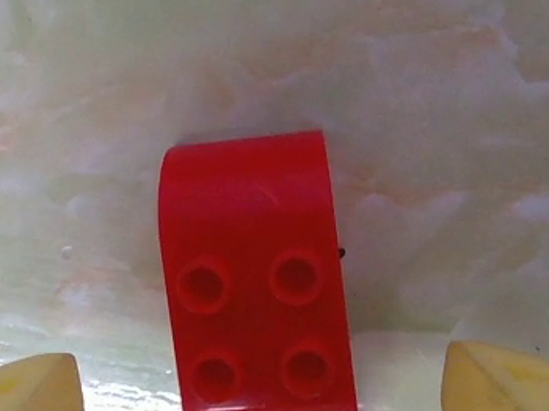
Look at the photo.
remaining gripper advance to the curved brick seen at (258, 294) (inches): 0.7
up/down move to align with the curved brick seen at (258, 294) (tool frame) (inches): 0.1 up
